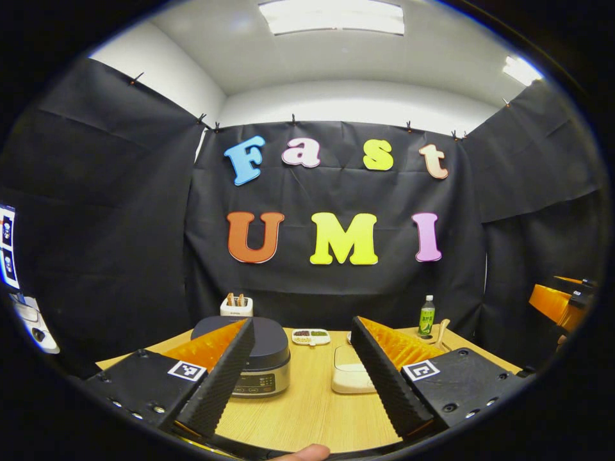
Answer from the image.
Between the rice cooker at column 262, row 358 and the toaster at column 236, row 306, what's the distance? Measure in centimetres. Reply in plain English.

Roughly 51.1 cm in a straight line.

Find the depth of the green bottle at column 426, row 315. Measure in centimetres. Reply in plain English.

I'd say 69.2 cm.

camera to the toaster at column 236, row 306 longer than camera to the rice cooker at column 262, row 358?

Yes.

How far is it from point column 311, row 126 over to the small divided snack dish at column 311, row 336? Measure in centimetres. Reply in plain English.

Around 139.2 cm, point to point.

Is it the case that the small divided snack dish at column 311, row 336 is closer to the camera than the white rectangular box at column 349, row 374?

No.

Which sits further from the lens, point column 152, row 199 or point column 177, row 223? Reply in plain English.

Point column 177, row 223 is the more distant one.

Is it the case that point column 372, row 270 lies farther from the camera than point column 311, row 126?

No.

